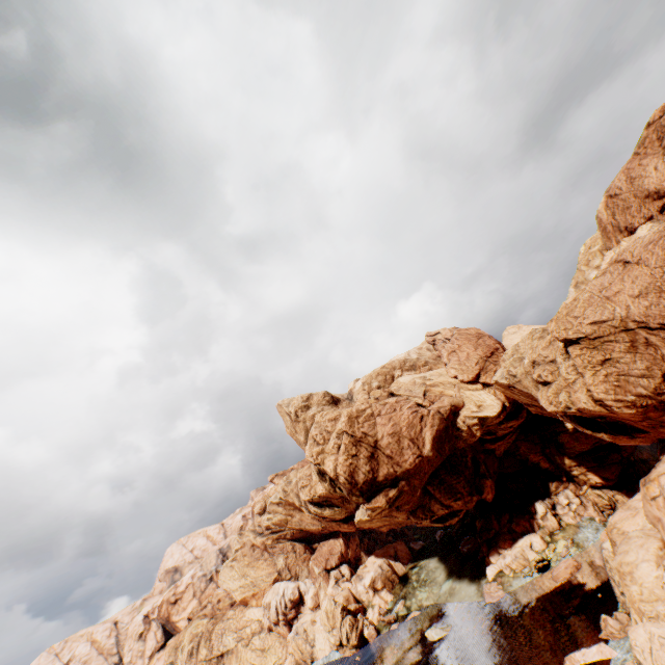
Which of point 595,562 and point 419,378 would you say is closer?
point 595,562

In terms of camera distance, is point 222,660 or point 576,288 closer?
point 576,288

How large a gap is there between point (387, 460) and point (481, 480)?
18.4m

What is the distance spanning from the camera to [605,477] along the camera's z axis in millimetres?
55562

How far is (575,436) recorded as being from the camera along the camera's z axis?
58.3 meters

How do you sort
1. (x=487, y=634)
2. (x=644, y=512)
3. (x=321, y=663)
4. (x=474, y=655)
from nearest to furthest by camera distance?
(x=644, y=512) → (x=474, y=655) → (x=487, y=634) → (x=321, y=663)

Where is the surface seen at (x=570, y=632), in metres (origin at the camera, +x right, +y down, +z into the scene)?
(24.27, 30.51, 33.84)

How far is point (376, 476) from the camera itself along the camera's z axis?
162 ft

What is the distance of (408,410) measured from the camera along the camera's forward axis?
5231 centimetres

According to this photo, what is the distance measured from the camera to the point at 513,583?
1953 inches

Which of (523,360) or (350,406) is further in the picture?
(350,406)

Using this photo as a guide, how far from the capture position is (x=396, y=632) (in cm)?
5666

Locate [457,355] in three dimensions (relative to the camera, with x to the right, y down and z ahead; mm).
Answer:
(23653, 4417, 62812)

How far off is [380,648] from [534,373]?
51.4 metres

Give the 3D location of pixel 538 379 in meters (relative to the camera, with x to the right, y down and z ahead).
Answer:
(22.82, 5.23, 36.78)

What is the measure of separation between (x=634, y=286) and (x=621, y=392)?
903cm

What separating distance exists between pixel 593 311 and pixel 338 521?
65942 millimetres

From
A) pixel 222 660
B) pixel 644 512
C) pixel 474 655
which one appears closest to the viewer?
pixel 644 512

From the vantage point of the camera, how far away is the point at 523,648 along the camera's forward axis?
35.3 meters

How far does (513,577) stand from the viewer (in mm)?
50500

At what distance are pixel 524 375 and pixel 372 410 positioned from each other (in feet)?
73.8

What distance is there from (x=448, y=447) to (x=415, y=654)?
1112 inches

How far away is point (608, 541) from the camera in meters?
30.8
